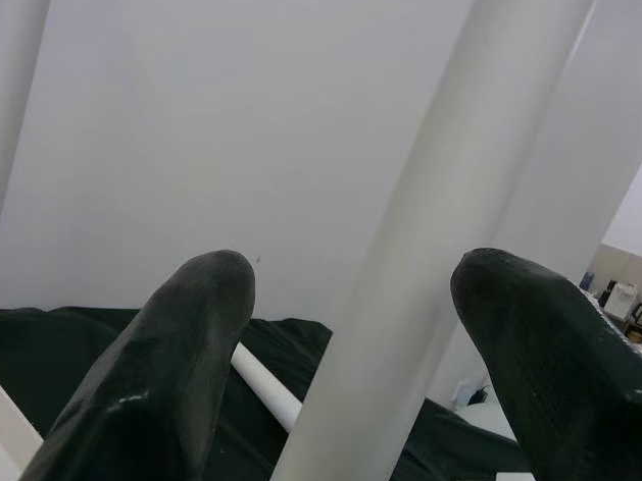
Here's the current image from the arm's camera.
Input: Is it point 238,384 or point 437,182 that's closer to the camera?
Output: point 437,182
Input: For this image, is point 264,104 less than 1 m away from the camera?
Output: yes
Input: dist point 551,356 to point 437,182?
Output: about 0.059 m
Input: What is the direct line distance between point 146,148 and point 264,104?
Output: about 0.154 m
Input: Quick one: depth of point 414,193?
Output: about 0.116 m
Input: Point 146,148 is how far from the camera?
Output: about 0.450 m
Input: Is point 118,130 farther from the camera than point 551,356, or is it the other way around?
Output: point 118,130
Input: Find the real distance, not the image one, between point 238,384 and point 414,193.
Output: about 0.419 m
